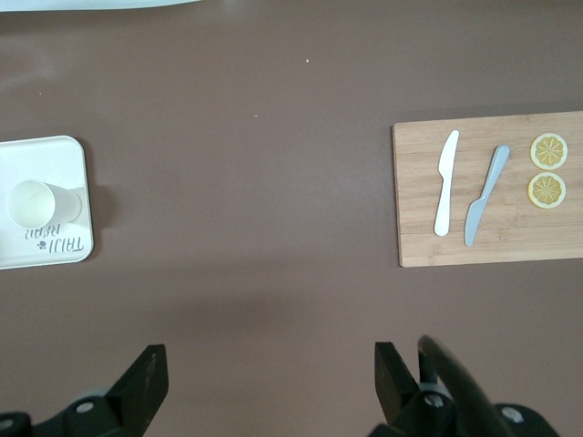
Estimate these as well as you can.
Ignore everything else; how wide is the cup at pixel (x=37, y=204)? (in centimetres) 6.7 cm
